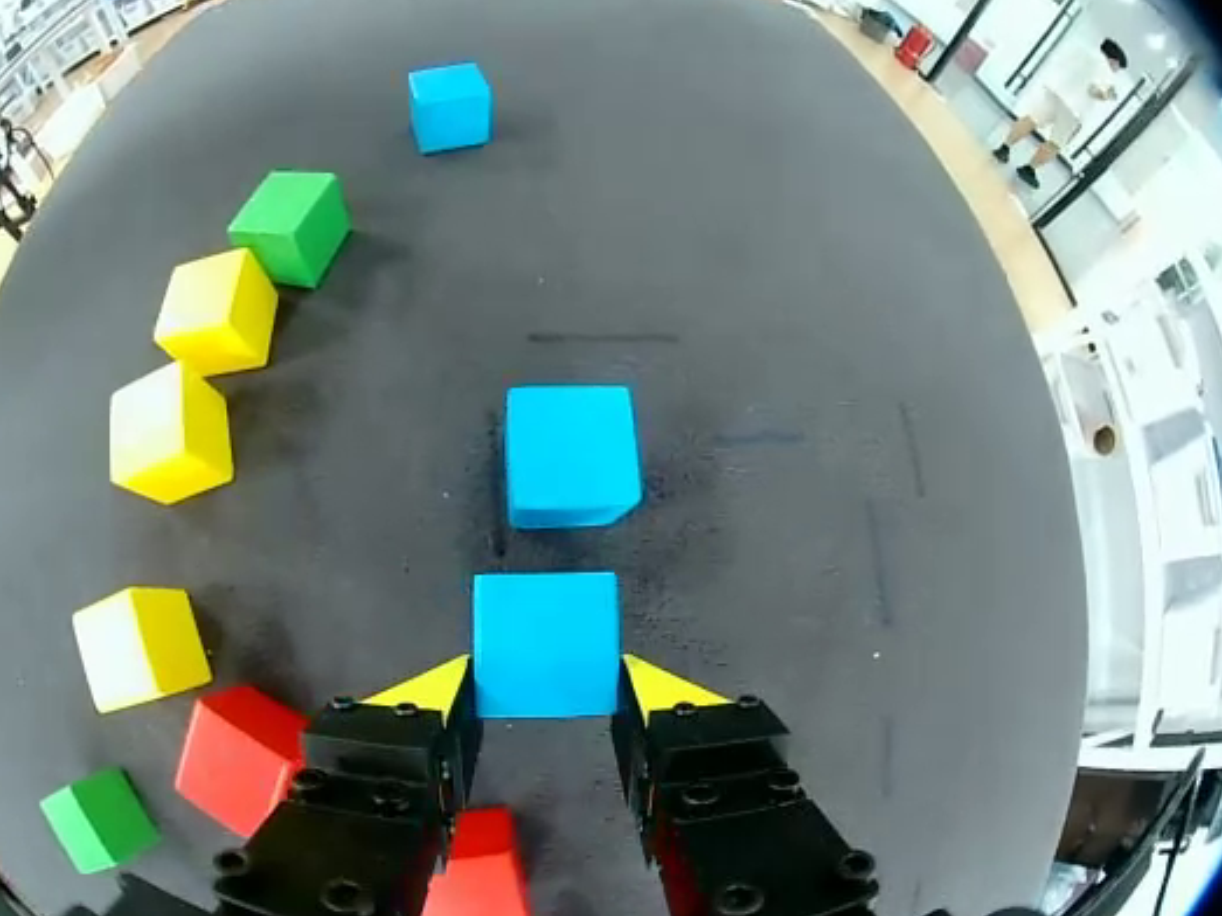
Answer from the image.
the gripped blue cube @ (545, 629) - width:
0.03 metres
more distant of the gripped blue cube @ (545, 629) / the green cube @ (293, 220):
the green cube
